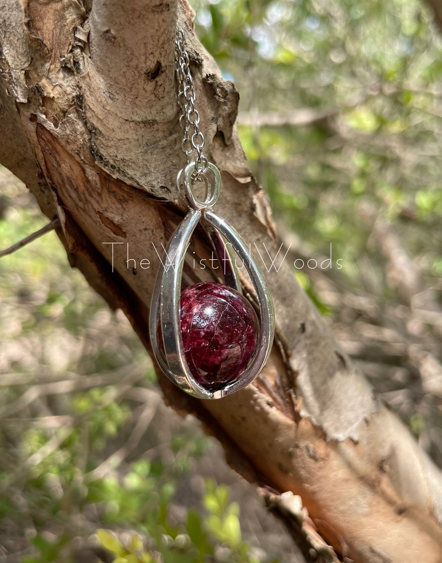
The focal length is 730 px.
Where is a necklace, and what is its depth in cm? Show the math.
Position in the image: (205, 312)
Edges: (183, 31), (217, 397)
Apparent span = sqrt((217 - 183)^2 + (397 - 31)^2) = 368 px
Real span ≈ 5.8 cm
Depth = focal length * real span / apparent span = 730 * 5.8 / 368 = 11.5 cm
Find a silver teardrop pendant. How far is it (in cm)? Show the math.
Position in the image: (173, 286)
Edges: (198, 165), (205, 398)
Apparent span = sqrt((205 - 198)^2 + (398 - 165)^2) = 233 px
Real span ≈ 3.6 cm
Depth = focal length * real span / apparent span = 730 * 3.6 / 233 = 11.3 cm
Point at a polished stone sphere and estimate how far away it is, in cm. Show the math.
Position in the image: (217, 333)
Edges: (212, 284), (223, 385)
Apparent span = sqrt((223 - 212)^2 + (385 - 284)^2) = 102 px
Real span ≈ 1.6 cm
Depth = focal length * real span / apparent span = 730 * 1.6 / 102 = 11.5 cm
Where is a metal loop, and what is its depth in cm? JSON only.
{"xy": [208, 181], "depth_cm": 11.7}
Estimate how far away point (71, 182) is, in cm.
10.8
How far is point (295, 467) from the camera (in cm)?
12.6
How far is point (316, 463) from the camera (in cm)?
12.6
